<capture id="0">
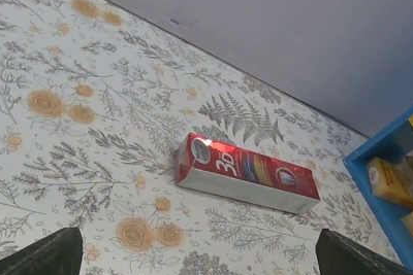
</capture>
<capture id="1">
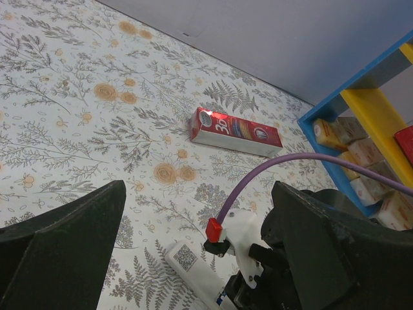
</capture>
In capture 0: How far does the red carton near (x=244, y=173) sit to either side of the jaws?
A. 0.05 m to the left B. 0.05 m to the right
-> B
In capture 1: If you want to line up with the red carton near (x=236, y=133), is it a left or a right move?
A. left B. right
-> B
